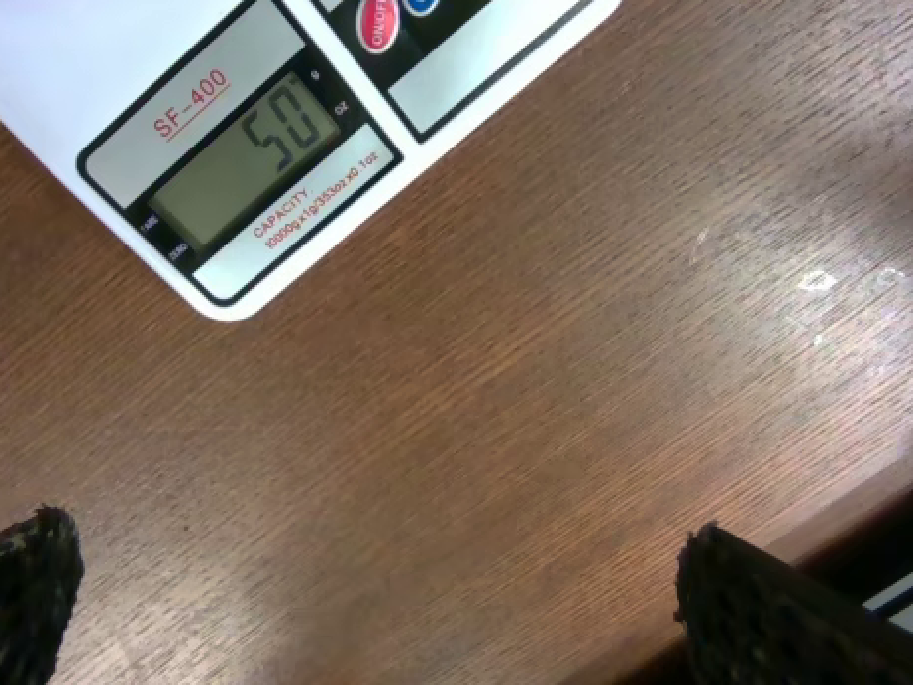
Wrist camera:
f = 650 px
### find the forward offset of the scale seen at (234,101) from the fingertips along the gripper's axis
0.104 meters

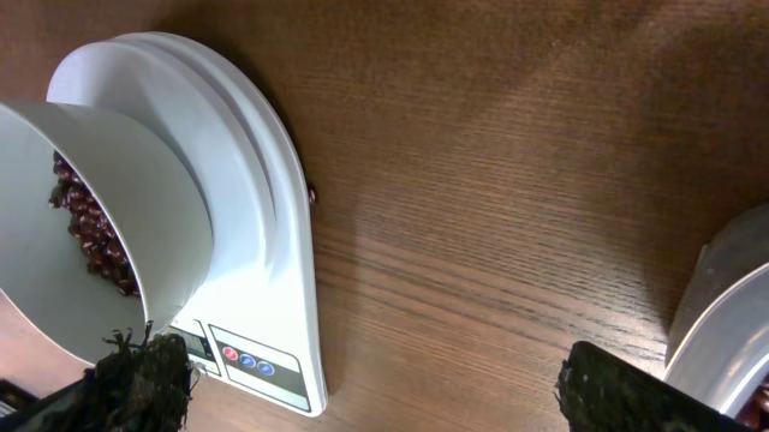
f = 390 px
### find the forward offset of the white scale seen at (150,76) from the fingertips along the gripper's axis
0.097 meters

